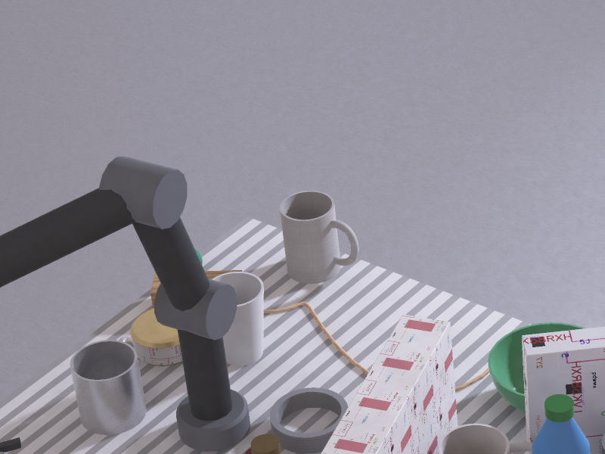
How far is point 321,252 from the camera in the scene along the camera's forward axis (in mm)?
2754

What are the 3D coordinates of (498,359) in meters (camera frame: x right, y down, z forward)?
(0.230, 0.155, 2.545)

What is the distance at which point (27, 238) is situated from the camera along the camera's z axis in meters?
2.281

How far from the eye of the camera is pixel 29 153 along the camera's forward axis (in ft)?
14.732

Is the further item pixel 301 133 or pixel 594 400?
pixel 301 133

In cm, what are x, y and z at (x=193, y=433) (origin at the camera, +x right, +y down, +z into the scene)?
(-12.5, 23.9, 250.7)

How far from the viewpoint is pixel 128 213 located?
7.491ft

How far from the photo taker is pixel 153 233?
2.317 meters

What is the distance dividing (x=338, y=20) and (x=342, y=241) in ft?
2.862

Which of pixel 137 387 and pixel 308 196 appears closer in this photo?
pixel 137 387

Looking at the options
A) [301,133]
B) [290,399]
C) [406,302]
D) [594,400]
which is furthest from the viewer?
[301,133]

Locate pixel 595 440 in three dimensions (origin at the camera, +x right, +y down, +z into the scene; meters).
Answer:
(0.322, 0.234, 2.389)

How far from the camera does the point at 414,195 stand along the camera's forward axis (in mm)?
4222

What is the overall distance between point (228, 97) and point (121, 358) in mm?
2058

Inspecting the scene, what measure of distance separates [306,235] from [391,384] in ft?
1.582

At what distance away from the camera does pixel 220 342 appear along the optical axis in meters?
2.467

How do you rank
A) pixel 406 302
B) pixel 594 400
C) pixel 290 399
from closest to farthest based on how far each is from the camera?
pixel 594 400 → pixel 290 399 → pixel 406 302

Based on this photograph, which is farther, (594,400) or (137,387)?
(137,387)

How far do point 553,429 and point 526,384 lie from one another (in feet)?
0.415

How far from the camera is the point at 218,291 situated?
95.19 inches

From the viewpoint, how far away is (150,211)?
2.265m

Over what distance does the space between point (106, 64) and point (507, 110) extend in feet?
3.009

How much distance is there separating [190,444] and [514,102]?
2.095 meters
